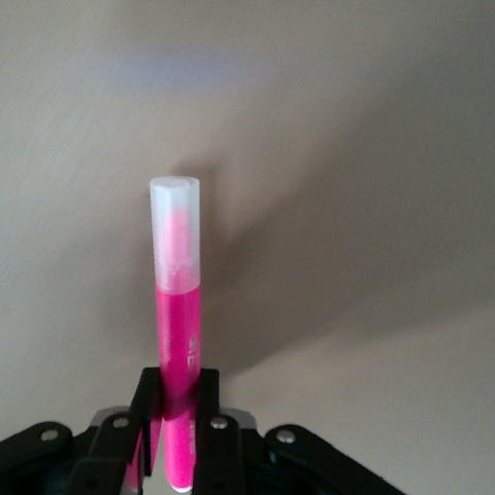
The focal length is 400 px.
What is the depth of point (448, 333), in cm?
16.1
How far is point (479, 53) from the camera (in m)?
0.119
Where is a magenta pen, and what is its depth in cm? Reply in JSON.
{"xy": [175, 195], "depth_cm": 12.5}
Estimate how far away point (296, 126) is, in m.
0.132
